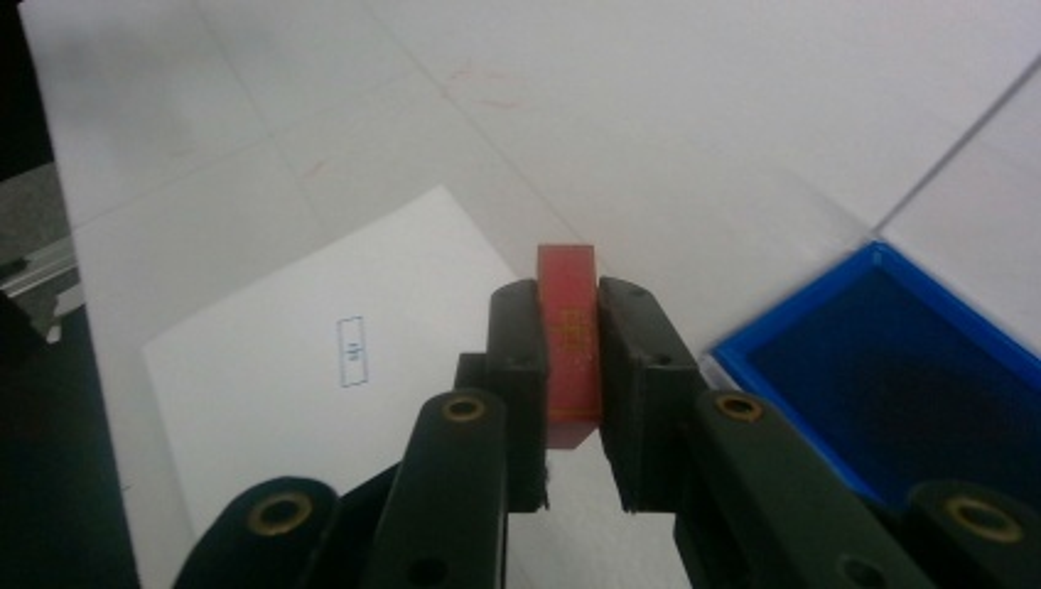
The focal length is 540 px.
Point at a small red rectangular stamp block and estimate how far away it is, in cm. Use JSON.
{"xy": [568, 352], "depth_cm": 9.4}
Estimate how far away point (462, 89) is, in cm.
29.4
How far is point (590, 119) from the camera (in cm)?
27.2
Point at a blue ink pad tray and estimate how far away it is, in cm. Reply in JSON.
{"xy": [897, 388], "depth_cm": 17.1}
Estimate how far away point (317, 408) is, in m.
0.201
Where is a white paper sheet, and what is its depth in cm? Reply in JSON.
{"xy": [305, 369], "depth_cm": 21.0}
